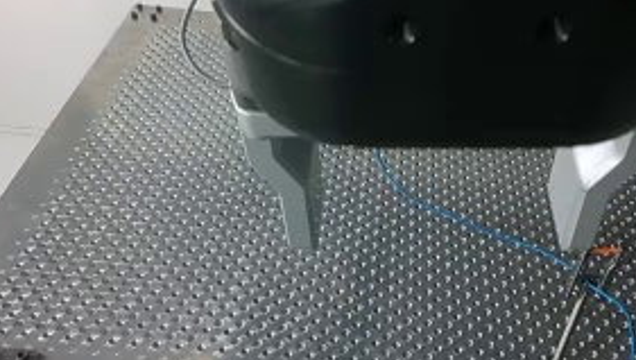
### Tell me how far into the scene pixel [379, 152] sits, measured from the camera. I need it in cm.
From the viewpoint of this photo, pixel [379, 152] is 87.2 cm away.

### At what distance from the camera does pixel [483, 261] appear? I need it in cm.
The depth at pixel [483, 261] is 73.2 cm.

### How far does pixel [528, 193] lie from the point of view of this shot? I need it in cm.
From the lens, pixel [528, 193] is about 81.8 cm away.

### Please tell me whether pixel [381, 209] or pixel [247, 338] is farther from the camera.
Of the pair pixel [381, 209] and pixel [247, 338], the one farther out is pixel [381, 209].

